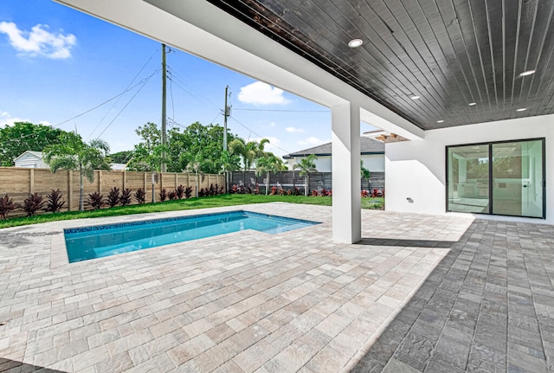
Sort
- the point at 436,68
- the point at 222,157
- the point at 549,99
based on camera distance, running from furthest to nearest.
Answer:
1. the point at 222,157
2. the point at 549,99
3. the point at 436,68

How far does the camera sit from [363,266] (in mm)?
3453

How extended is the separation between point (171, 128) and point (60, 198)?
16.3 metres

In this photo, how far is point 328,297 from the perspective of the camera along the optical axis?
2555 millimetres

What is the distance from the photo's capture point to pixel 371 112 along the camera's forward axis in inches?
205

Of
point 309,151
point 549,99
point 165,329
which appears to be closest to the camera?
point 165,329

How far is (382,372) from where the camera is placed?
1.54 meters

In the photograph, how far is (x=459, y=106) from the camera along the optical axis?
581 centimetres

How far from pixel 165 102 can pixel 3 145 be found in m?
16.6

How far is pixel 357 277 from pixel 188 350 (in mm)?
2126

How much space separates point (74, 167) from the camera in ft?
28.9

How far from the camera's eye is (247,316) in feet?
7.24

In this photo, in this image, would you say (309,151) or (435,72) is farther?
(309,151)

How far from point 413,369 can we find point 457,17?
10.9ft

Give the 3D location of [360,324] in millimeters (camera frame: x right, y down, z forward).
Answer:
(713, 1182, 2070)

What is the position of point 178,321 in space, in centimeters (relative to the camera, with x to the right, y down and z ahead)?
(-86, 118, 213)

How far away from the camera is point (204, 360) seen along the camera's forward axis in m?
1.65

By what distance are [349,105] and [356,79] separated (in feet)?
1.66

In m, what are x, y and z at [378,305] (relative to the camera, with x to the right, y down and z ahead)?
(1.00, 1.17, 2.38)

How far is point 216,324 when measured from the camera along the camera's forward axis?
6.84 feet

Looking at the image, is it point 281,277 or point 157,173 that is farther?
point 157,173

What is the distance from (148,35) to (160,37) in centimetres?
12

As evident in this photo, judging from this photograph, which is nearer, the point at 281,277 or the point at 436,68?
the point at 281,277
